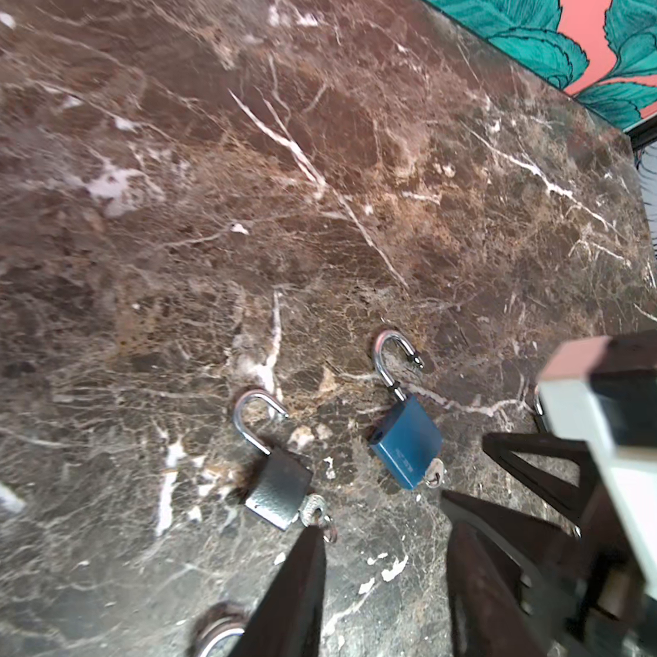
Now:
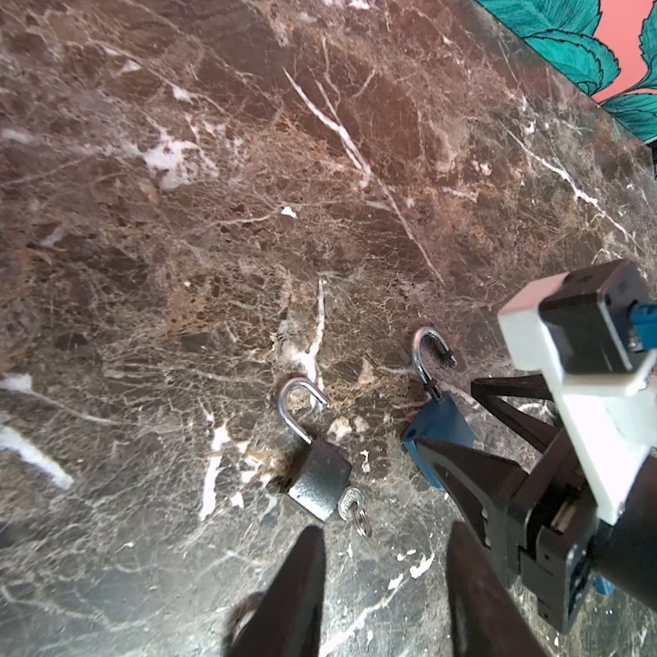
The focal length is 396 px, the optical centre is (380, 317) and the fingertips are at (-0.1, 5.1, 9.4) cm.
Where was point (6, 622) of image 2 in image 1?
out of view
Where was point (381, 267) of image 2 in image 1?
[340, 275]
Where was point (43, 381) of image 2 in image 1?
out of view
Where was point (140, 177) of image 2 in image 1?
[84, 207]
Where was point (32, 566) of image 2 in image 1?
out of view
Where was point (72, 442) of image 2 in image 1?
[22, 467]
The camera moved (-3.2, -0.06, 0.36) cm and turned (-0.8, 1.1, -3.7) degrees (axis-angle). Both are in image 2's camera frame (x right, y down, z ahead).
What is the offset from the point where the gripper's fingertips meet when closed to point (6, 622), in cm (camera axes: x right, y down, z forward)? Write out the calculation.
In image 1: out of view, so can't triangulate
Depth ≈ 14.0 cm
Right of the camera ≈ -13.2 cm
Down from the camera ≈ 10.1 cm
Offset = (right, down, depth) − fingertips = (-13.2, 10.1, 14.0) − (-0.1, 5.1, 9.4) = (-13.1, 5.0, 4.6) cm
Between the fingers? no
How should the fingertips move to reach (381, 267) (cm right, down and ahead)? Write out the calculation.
In image 1: (340, 275)
Lens distortion: small
Without the rotation = (340, 275) rotated by (0.8, -1.1, 3.7) degrees = (335, 267)
Parallax in x = 335 − 381 = -46 px
Pixels from centre = 335 − 380 = -45 px
Depth = (focal length × move right − pixels from centre × move ahead) ÷ parallax = (396 × (-3.2) − (-45) × 0.36) ÷ (-46) = (-1267.2 − (-16.2)) ÷ (-46) = -1251 ÷ (-46) = 27.2 cm
Right of the camera = (x − centre x) × depth ÷ focal length = (381 − 380) × 27.2 ÷ 396 = 0.1 cm
Down from the camera = (y − centre y) × depth ÷ focal length = (267 − 317) × 27.2 ÷ 396 = -3.4 cm
Offset = (right, down, depth) − fingertips = (0.1, -3.4, 27.2) − (-0.1, 5.1, 9.4) = (0.2, -8.5, 17.8) cm
Between the fingers? no
